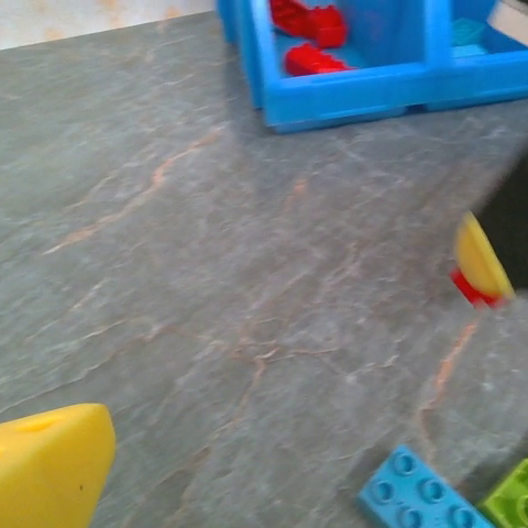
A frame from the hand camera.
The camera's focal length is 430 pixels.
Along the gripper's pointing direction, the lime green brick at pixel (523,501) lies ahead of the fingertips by 2.3 in.
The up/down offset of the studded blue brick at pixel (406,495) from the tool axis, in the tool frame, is 4.1 in down.
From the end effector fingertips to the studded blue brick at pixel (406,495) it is 4.9 in.
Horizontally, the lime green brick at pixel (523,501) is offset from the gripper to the right.
